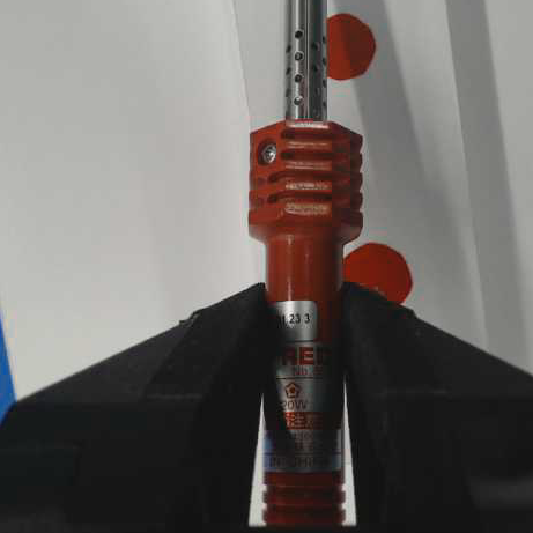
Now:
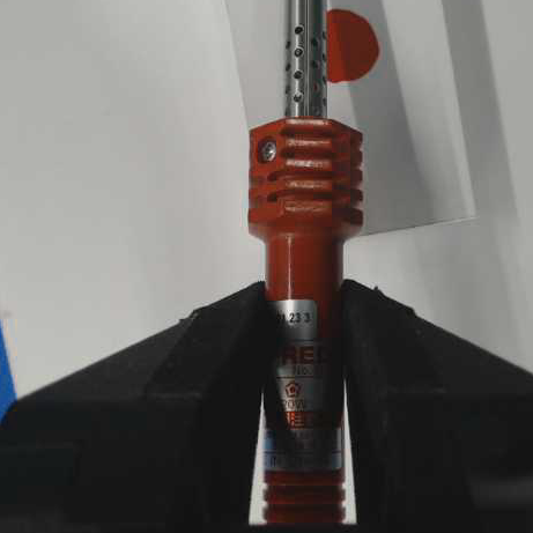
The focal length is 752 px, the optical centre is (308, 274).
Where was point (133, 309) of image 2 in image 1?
hidden
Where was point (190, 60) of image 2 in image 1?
[223, 255]
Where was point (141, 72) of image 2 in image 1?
[176, 264]
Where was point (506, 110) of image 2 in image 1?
[529, 315]
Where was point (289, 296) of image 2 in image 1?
moved
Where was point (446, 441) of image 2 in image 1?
on the gripper
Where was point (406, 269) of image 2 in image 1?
hidden
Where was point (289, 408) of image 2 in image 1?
moved
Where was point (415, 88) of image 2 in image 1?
[441, 310]
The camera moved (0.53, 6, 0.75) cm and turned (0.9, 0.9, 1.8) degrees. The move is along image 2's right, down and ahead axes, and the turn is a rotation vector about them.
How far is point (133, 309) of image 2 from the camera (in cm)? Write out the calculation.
In image 1: hidden, so can't triangulate
Depth: about 21.8 cm
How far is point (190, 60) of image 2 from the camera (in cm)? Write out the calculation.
In image 1: (223, 255)
Lens distortion: small
Without the rotation = (223, 255) rotated by (-0.9, -0.9, -1.8) degrees = (211, 270)
Shift in y = 270 - 60 = 210 px
Pixels from centre = 270 - 274 = -4 px
Depth = (focal length * move down - pixels from centre * move ahead) / shift = (752 * 6 - (-4) * 0.75) / 210 = (4512 - (-3)) / 210 = 4515 / 210 = 21.5 cm
